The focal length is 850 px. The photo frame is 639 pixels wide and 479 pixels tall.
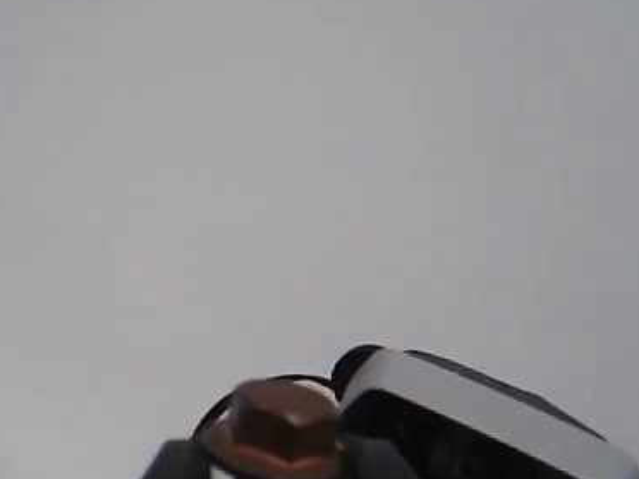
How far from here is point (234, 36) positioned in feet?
2.231

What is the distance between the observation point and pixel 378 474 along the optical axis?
0.102 metres

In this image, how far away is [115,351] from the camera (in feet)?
2.286

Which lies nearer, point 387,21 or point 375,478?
point 375,478

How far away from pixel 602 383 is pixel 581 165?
17.0 centimetres

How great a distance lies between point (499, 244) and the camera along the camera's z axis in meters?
0.667

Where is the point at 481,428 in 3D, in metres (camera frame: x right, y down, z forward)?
(0.039, 0.045, 0.205)

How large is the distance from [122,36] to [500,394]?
55.4cm

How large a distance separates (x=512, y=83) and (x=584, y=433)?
482mm

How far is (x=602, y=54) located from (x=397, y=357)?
0.487 metres

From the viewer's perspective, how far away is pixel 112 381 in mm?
698

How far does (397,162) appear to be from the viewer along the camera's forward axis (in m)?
0.673

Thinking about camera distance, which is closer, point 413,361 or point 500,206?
point 413,361

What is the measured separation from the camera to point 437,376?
8.47 inches

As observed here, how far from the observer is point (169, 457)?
105 mm

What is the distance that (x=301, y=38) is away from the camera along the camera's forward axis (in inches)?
26.58

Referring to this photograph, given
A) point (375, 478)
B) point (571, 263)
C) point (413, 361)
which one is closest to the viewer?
point (375, 478)

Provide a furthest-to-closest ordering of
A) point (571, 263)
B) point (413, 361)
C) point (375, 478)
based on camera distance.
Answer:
1. point (571, 263)
2. point (413, 361)
3. point (375, 478)

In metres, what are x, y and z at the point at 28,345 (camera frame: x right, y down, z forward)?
(-0.245, 0.090, 0.700)

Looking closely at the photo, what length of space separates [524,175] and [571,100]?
0.063 metres

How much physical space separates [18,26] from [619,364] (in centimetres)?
54.7

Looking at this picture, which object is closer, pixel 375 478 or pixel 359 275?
pixel 375 478

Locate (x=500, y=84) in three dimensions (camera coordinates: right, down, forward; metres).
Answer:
(0.136, -0.116, 0.656)
